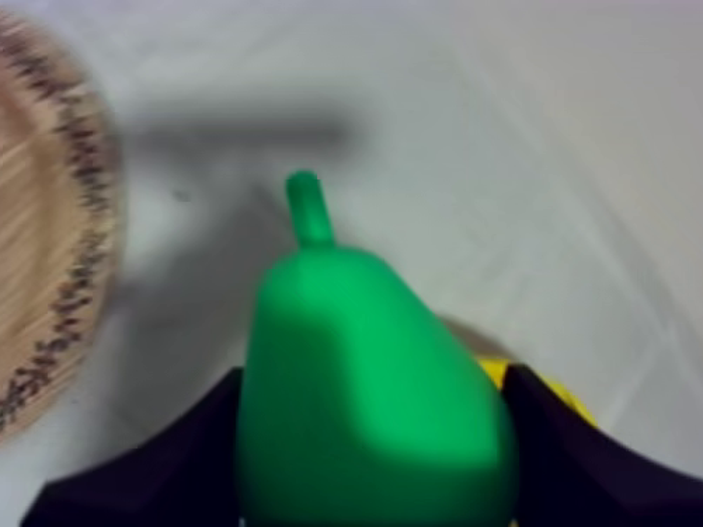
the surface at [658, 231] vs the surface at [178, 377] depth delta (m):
0.084
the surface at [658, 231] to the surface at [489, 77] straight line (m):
0.199
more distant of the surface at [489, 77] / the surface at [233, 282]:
surface at [489, 77]
